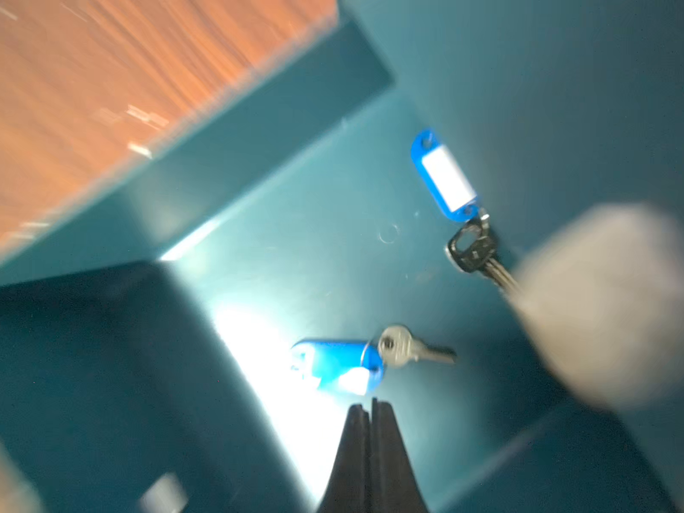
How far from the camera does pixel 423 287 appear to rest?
5.96 inches

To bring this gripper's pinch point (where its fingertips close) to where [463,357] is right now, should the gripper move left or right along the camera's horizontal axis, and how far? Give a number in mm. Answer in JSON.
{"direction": "right", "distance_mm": 56}

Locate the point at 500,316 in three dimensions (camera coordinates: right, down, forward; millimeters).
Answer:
(86, 30, 152)

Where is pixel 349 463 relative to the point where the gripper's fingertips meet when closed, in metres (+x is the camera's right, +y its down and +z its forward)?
(-0.008, -0.006, -0.027)

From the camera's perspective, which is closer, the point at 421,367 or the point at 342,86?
the point at 342,86

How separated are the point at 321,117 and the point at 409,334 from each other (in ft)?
0.357

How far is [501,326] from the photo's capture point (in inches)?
5.98

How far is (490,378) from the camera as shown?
15.1cm

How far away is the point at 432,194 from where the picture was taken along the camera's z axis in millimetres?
151

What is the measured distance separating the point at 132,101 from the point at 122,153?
0.098 ft

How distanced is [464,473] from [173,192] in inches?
7.32

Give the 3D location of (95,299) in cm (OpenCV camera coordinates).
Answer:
(-11.8, 1.9, 14.2)

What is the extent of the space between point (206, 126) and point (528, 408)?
0.193 metres

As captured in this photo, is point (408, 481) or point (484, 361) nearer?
point (408, 481)

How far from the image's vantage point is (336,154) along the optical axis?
151 millimetres

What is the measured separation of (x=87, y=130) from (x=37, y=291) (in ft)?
0.330

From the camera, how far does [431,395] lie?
150mm

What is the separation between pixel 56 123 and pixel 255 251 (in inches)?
5.38

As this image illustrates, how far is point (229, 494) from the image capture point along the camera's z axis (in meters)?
0.139

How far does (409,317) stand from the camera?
0.151 m

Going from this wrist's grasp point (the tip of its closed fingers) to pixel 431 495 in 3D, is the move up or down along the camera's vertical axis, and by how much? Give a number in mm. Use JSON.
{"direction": "down", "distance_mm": 64}

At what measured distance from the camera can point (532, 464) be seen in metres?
0.136

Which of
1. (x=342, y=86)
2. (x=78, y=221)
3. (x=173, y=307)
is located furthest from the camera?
(x=173, y=307)

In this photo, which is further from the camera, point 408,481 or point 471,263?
point 471,263

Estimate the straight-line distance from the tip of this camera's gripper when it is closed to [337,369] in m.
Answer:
0.054

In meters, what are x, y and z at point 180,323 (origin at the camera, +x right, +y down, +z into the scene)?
(-0.081, 0.032, 0.148)

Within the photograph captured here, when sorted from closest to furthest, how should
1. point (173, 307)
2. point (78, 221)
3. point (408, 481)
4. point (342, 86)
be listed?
point (408, 481) → point (78, 221) → point (342, 86) → point (173, 307)
